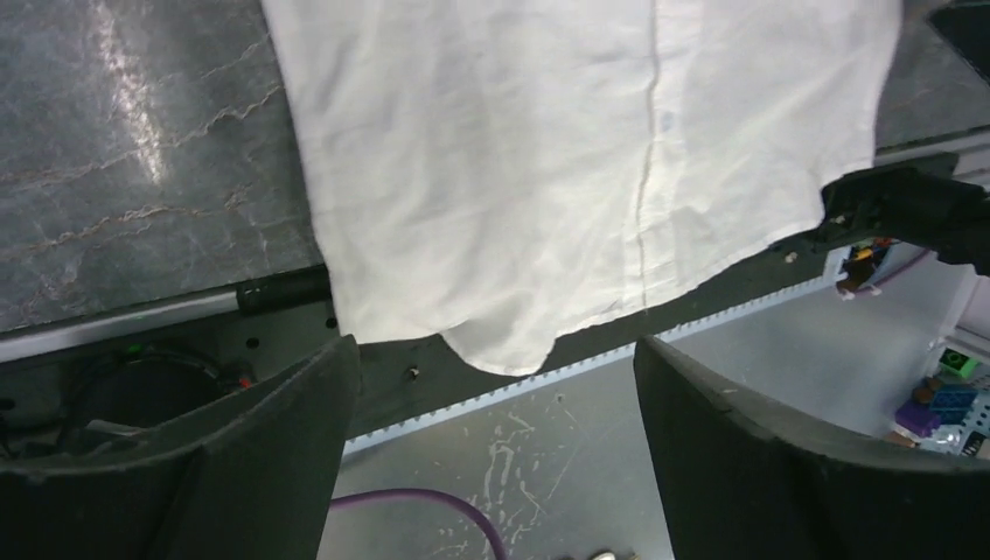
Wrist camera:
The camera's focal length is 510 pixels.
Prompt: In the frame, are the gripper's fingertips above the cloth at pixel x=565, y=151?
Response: no

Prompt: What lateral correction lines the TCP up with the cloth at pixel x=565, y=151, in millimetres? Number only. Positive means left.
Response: -38

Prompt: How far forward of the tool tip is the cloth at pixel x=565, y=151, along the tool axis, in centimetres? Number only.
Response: 15.3

